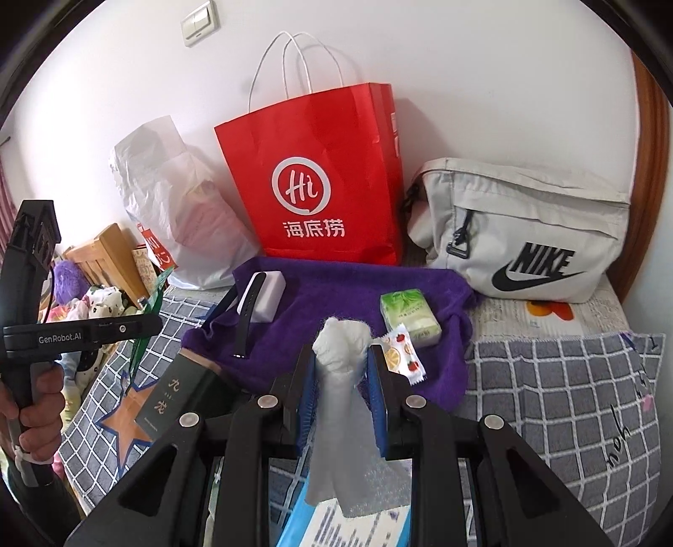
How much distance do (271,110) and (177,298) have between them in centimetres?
39.7

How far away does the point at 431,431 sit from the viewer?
61 millimetres

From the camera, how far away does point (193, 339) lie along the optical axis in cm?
31.1

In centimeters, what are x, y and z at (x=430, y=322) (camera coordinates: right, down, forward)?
(9.8, 4.0, 27.2)

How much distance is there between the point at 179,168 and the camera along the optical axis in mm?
306

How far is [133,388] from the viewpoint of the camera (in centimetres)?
29.8

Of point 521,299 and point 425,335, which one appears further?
point 521,299

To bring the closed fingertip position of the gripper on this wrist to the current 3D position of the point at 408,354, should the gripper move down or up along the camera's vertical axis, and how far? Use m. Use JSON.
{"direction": "down", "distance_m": 0.032}

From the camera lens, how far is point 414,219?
0.348m

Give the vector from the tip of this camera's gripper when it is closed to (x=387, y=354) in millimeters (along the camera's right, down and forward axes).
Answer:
(47, 35, 134)

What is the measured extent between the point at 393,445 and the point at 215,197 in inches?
18.43

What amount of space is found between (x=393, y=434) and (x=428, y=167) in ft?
1.009

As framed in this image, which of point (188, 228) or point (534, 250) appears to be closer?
point (534, 250)

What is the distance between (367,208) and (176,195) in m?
0.285

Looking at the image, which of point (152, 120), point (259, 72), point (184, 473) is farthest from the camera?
point (259, 72)

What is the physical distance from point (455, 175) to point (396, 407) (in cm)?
28.3

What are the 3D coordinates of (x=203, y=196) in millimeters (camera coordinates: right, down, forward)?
(-232, -150, 372)

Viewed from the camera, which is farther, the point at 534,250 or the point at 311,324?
the point at 311,324

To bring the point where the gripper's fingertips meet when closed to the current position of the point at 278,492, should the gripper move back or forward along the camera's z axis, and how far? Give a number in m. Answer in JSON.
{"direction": "forward", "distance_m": 0.059}

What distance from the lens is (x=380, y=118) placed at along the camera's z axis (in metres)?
0.250

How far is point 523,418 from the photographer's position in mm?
190

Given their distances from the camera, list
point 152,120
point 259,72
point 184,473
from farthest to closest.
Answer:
point 259,72
point 152,120
point 184,473

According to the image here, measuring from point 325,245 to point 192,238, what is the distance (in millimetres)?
215

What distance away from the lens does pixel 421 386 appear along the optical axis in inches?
9.30

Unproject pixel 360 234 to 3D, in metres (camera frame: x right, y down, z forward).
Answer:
(0.025, -0.069, 0.345)

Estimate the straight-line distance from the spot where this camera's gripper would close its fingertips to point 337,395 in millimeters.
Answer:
27

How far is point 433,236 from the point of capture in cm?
33.2
